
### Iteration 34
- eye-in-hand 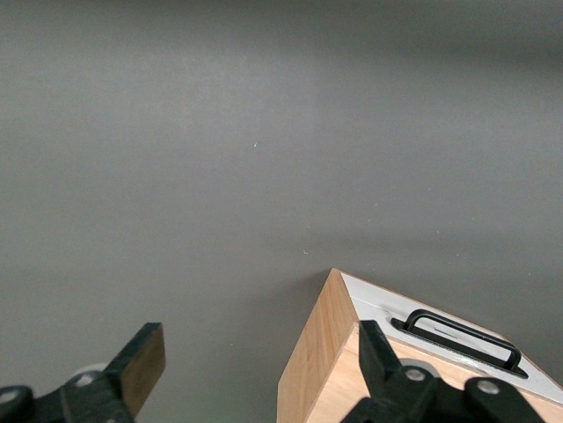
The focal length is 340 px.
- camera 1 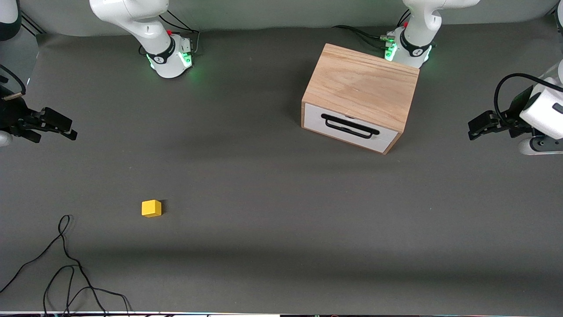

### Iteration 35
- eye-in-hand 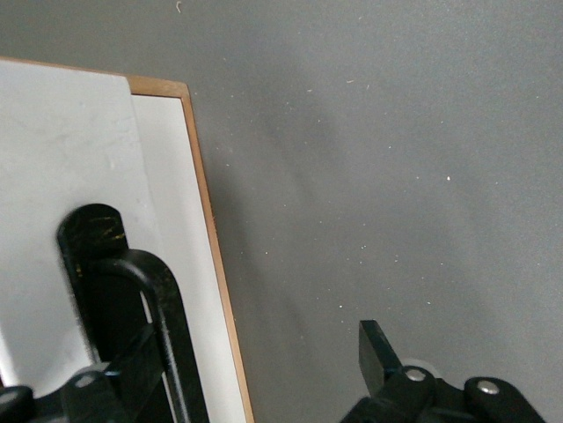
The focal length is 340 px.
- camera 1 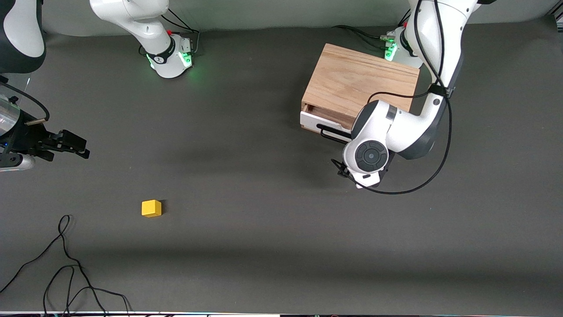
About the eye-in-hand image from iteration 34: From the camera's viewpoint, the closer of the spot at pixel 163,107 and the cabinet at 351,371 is the cabinet at 351,371.
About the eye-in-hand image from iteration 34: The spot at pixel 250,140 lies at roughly 567 mm from the camera.
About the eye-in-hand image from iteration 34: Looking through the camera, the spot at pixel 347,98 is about 553 mm away.
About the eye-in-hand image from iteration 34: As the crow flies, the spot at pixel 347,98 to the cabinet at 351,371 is 405 mm.
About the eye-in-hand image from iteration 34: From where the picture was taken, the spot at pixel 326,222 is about 592 mm away.
